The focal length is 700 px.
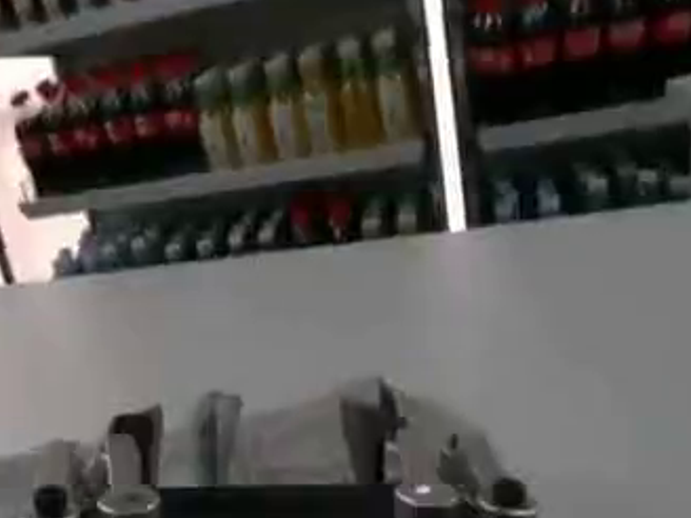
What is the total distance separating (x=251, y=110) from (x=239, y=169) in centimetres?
12.0

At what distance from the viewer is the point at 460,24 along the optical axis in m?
1.196

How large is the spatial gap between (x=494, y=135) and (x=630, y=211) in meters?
0.717

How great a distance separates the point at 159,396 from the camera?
0.432m

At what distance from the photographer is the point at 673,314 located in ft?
1.446

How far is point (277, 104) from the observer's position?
4.507 feet

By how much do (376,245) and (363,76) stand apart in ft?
2.570

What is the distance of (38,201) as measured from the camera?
1475 mm

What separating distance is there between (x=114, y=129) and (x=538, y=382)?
1.237 meters

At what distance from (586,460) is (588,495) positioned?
0.076 feet

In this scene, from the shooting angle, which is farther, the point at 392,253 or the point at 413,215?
the point at 413,215

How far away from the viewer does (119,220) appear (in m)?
1.743

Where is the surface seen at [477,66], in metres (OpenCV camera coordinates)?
(0.227, -0.341, 1.297)

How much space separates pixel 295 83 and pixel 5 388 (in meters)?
1.022

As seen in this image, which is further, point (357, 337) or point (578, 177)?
point (578, 177)

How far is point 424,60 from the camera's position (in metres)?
1.196

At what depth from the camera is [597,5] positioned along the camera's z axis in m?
1.278

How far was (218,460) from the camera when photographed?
1.127ft

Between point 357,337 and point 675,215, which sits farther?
point 675,215

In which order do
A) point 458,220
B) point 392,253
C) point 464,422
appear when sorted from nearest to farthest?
point 464,422 → point 392,253 → point 458,220

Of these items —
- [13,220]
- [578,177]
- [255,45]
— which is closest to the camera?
[578,177]

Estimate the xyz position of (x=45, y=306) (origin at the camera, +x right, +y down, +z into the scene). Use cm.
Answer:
(-28.3, 4.4, 62.3)

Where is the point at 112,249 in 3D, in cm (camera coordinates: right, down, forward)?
(-52.2, -2.2, 150.7)
